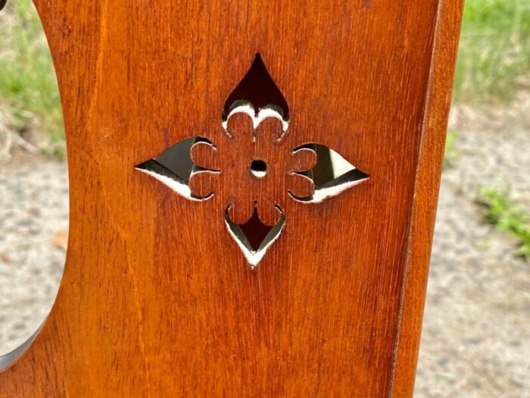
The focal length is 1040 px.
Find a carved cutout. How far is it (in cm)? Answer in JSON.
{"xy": [254, 165], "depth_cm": 50.8}
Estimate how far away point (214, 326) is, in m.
0.506
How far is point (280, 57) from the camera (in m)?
0.462
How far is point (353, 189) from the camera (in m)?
0.483
